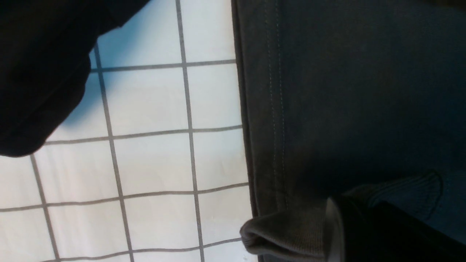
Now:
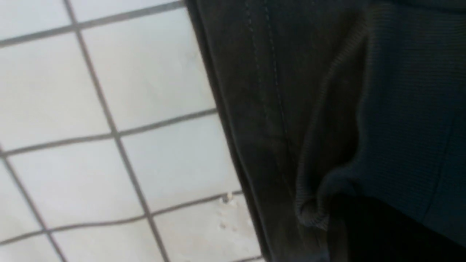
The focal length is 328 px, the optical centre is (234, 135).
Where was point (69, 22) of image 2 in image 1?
[186, 129]
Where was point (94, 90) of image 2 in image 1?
[189, 166]
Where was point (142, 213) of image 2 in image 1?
[198, 245]
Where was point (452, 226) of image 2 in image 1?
out of view
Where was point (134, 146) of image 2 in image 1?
[203, 201]
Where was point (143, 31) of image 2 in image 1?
[225, 138]
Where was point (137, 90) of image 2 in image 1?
[213, 169]
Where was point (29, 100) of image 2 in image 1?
[150, 168]
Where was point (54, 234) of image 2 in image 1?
[134, 254]
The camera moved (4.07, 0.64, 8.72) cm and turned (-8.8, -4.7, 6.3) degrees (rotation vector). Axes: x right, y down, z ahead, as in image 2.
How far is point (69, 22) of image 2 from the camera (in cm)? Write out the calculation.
Same point in image 1: (186, 129)
Lens distortion: small
With the camera's turn undone = (186, 129) rotated by (8.8, 4.7, -6.3) degrees = (210, 82)
Parallax in x = 210 - 69 = 141 px
Pixels from centre = 210 - 234 = -24 px
Depth = (focal length * move right - pixels from centre * move ahead) / parallax = (328 * 4.07 - (-24) * 8.72) / 141 = (1334.96 - (-209.28)) / 141 = 1544.24 / 141 = 11.0 cm
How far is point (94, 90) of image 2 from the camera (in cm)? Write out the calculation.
Same point in image 1: (189, 166)
Lens distortion: small
With the camera's turn undone = (189, 166) rotated by (8.8, 4.7, -6.3) degrees = (217, 119)
Parallax in x = 217 - 94 = 123 px
Pixels from centre = 217 - 234 = -17 px
Depth = (focal length * move right - pixels from centre * move ahead) / parallax = (328 * 4.07 - (-17) * 8.72) / 123 = (1334.96 - (-148.24)) / 123 = 1483.2 / 123 = 12.1 cm
